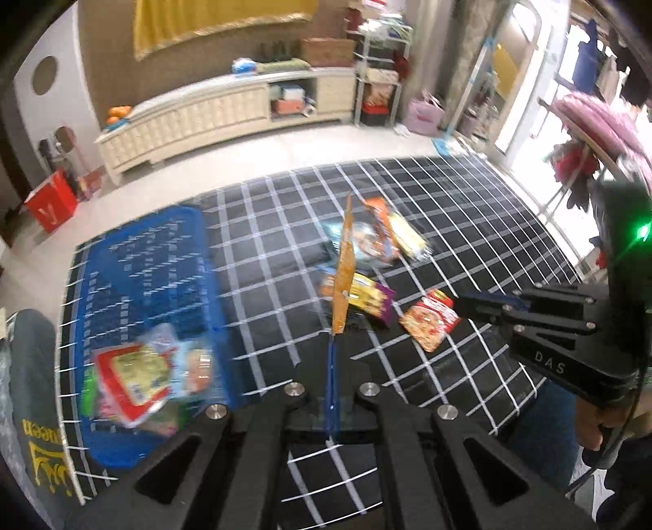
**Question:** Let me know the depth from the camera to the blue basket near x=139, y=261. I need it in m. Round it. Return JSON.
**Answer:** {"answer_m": 0.35}

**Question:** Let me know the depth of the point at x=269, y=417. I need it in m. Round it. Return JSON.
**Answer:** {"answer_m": 0.06}

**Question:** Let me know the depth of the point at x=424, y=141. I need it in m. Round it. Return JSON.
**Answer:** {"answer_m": 1.54}

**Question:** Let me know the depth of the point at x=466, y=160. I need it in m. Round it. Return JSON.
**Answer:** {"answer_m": 0.60}

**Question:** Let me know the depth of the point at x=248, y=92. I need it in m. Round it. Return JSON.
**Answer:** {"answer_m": 1.13}

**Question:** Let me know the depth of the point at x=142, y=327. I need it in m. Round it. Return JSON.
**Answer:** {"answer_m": 0.29}

